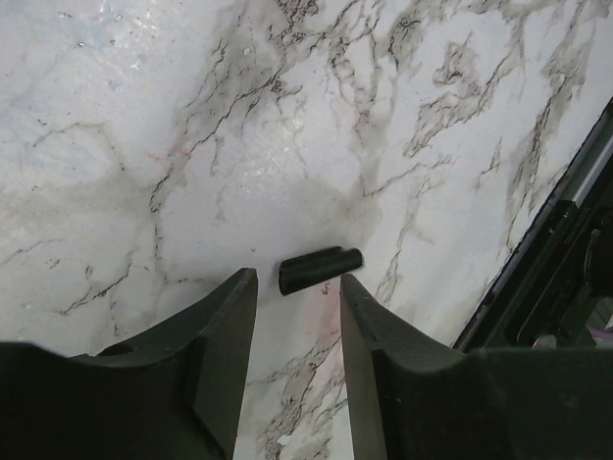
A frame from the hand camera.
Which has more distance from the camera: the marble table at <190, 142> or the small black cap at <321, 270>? small black cap
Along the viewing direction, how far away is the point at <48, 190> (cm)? 13.3
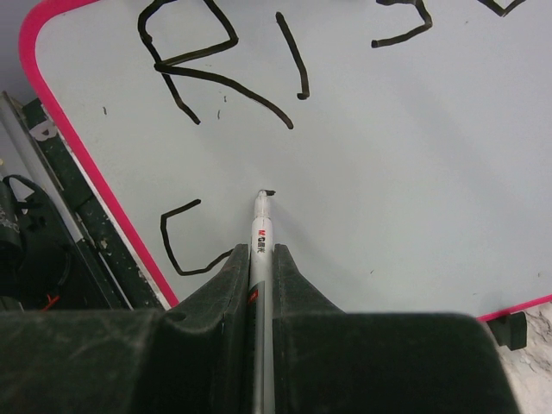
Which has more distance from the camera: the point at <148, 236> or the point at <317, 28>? point at <148, 236>
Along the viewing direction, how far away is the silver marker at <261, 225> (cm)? 15.5
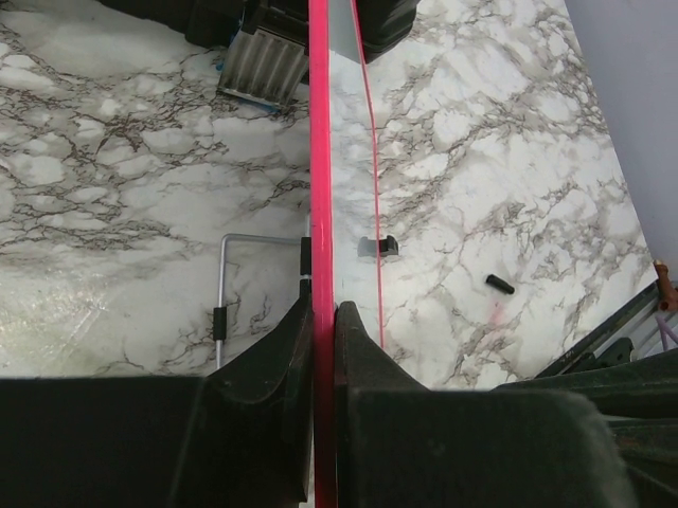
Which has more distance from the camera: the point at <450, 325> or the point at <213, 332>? point at <450, 325>
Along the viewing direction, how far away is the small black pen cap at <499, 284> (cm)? 50.3
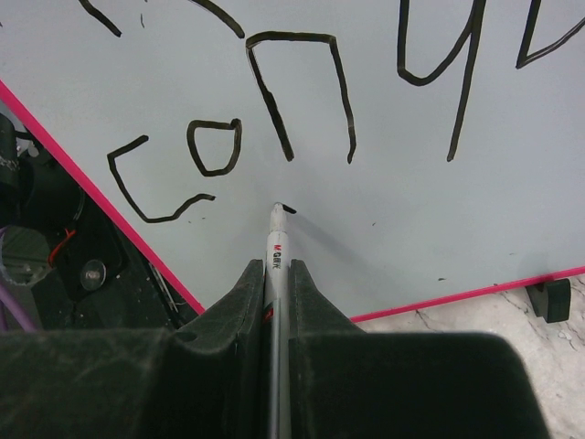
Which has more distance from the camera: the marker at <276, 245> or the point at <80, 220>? point at <80, 220>
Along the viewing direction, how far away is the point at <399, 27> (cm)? 13.0
